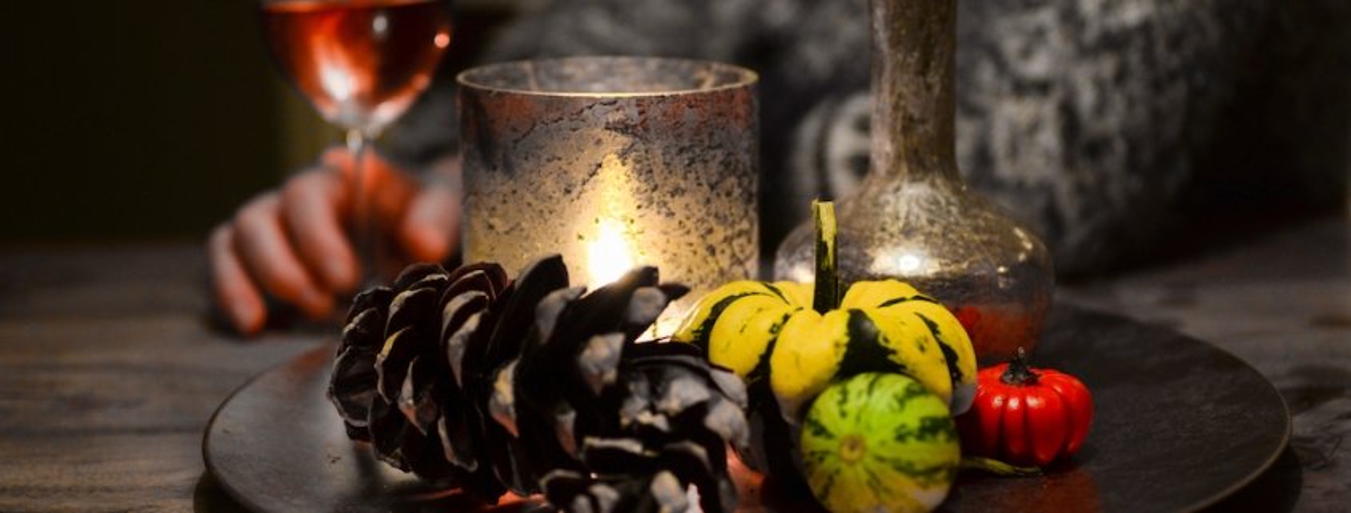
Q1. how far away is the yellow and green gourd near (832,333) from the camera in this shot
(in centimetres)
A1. 74.6 cm, roughly.

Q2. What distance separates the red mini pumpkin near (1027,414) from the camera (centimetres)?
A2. The camera is 76.9 cm from the red mini pumpkin near (1027,414).

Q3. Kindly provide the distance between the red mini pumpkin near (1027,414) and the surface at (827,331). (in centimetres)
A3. Roughly 7.1 cm.

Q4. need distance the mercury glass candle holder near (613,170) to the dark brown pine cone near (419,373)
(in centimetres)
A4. About 10.8 cm apart.

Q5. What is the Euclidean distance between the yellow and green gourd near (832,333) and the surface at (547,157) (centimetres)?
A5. Approximately 12.6 cm.

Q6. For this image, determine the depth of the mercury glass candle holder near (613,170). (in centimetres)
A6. Around 81.8 cm.

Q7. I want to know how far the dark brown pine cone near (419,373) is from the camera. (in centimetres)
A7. The depth is 75.0 cm.

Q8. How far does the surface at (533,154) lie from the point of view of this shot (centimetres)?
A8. The camera is 82.0 cm from the surface at (533,154).

